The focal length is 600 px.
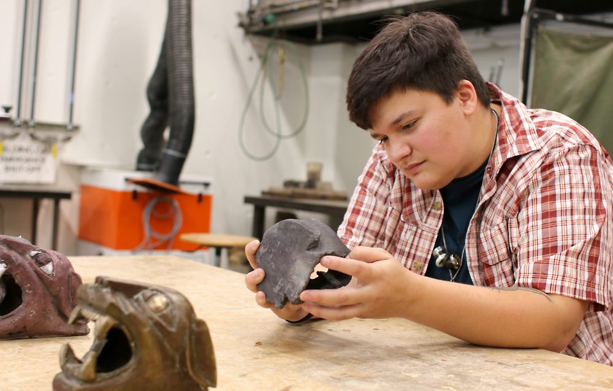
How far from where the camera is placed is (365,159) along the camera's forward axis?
563cm

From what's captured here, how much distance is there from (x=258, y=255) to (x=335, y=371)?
1.10 ft

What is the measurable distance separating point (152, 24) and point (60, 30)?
762mm

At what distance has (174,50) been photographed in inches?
172

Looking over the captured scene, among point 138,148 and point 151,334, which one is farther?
point 138,148

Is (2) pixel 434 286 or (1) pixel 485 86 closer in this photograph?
(2) pixel 434 286

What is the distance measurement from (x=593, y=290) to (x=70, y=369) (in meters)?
1.00

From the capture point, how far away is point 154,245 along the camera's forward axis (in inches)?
169

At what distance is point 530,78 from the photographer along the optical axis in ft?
12.4

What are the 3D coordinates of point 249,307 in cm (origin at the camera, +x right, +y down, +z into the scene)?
(-14, 27, 145)

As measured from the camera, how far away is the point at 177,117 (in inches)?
172

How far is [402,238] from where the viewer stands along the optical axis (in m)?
1.64

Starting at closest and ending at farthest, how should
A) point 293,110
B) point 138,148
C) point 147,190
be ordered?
point 147,190 < point 138,148 < point 293,110

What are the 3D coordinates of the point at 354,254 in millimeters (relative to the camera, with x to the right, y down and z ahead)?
(89, 108, 1099)

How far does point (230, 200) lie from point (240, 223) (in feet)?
0.77

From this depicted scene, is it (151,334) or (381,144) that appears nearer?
(151,334)

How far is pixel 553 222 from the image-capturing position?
1258mm

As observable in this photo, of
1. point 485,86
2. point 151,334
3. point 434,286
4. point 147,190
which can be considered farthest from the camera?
point 147,190

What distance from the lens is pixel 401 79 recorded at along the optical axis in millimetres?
1304

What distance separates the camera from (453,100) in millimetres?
1363

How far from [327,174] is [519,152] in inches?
179

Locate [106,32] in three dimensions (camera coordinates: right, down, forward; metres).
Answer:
(-1.59, -1.29, 4.73)

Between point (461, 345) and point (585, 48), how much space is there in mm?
2509
